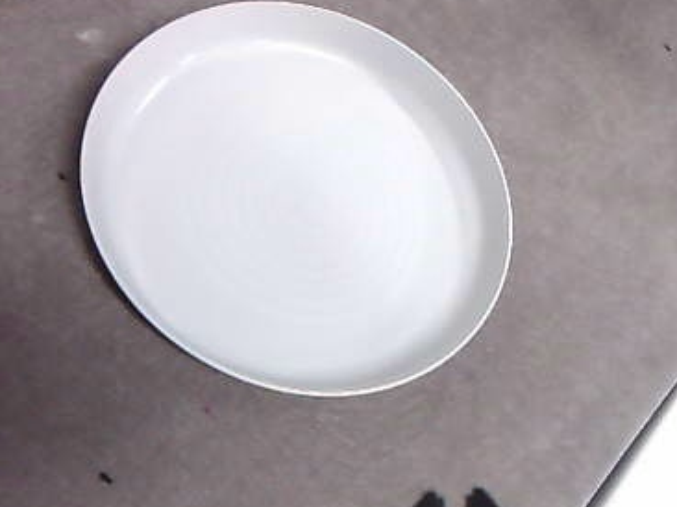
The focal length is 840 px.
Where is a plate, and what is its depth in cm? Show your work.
Location: (296, 191)
Opposite edges: (97, 98), (496, 298)
Apparent size = sqrt((496 - 97)^2 + (298 - 98)^2) = 446 px
Actual size ≈ 18.7 cm
Distance = focal length * actual size / apparent size = 840 * 18.7 / 446 = 35.2 cm
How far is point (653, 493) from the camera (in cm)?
40.0
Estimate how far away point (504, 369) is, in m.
0.39
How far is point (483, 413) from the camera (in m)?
0.38
